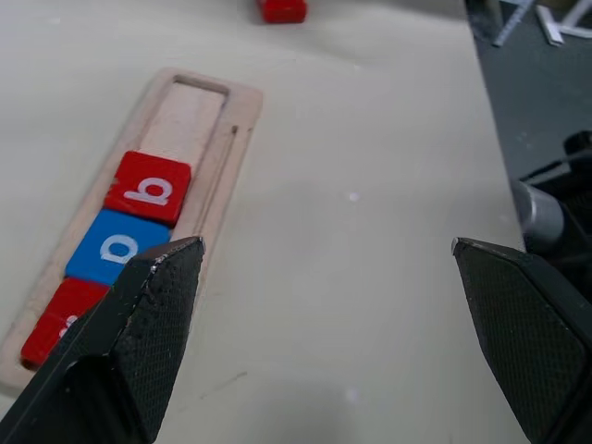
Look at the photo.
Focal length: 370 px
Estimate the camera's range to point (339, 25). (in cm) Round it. 25
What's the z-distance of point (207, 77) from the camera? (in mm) 194
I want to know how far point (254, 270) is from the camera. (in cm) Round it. 15
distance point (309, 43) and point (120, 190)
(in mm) 151
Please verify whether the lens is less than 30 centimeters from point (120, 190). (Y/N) Y.
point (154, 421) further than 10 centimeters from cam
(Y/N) N.
